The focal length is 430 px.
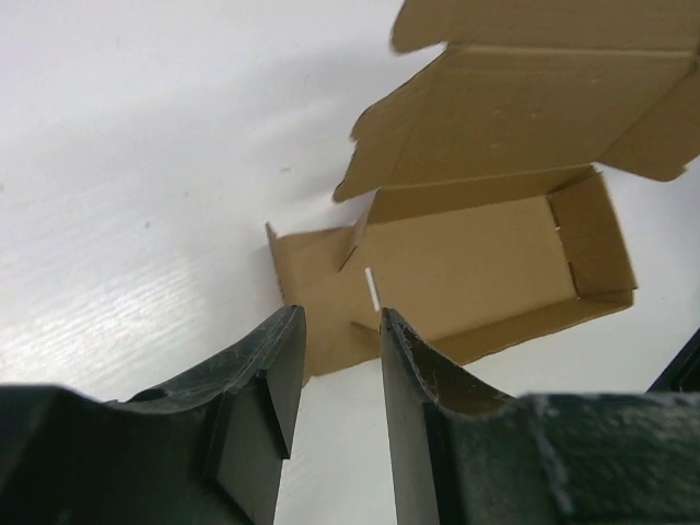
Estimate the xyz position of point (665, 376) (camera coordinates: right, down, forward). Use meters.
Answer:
(0.289, 0.102, 0.393)

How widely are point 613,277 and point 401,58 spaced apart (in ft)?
0.79

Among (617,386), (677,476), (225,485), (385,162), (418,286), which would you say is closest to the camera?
(677,476)

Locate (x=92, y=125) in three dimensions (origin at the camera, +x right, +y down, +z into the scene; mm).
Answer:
(-147, -79, 238)

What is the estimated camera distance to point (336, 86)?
1.015 ft

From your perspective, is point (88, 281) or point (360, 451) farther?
point (360, 451)

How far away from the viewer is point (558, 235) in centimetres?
36.3

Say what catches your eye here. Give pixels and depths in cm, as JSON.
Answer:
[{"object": "box", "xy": [481, 257], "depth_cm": 32.9}]

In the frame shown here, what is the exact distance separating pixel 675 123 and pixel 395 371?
278mm

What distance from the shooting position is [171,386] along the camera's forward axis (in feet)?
0.26

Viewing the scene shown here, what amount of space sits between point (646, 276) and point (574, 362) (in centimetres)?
13.9

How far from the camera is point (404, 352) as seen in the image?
9.9 cm

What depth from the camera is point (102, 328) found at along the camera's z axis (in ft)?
0.72

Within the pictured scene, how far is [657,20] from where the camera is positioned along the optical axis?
0.650 ft

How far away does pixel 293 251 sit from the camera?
0.27 meters

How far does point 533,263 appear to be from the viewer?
0.35 m

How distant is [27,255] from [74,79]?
10.4 centimetres

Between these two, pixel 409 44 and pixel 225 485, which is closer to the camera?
pixel 225 485
